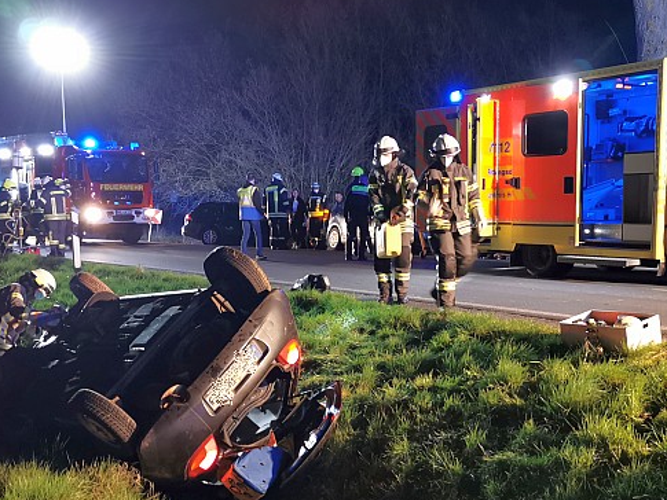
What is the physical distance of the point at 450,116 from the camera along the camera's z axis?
1317cm

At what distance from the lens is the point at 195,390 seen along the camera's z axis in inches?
147

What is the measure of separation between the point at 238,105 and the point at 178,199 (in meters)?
4.97

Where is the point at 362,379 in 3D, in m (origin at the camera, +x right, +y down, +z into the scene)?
(0.21, 0.94, 5.85)

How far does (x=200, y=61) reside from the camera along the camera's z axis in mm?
30810

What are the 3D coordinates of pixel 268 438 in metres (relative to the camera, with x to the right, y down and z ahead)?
(-0.34, 0.98, 4.22)

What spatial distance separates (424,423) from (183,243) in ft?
66.2

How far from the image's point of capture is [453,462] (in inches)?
176

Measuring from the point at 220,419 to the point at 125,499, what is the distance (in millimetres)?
826

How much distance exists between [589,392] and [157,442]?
7.84 ft

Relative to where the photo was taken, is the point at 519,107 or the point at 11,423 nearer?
the point at 11,423

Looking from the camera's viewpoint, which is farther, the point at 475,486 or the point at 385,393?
the point at 385,393

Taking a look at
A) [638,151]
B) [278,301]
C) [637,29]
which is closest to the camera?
[278,301]

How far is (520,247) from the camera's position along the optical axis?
12323 mm

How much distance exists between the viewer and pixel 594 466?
12.8ft

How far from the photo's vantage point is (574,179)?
1131 centimetres

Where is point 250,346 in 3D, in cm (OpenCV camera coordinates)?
(-39, 46, 388)

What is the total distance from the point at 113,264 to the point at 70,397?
34.7 ft

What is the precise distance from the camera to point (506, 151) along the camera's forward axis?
39.9 feet

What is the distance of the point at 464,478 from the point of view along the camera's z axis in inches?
170

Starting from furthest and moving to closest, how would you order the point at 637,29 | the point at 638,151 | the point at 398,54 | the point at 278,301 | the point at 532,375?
the point at 398,54
the point at 637,29
the point at 638,151
the point at 532,375
the point at 278,301

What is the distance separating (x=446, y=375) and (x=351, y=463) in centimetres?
93
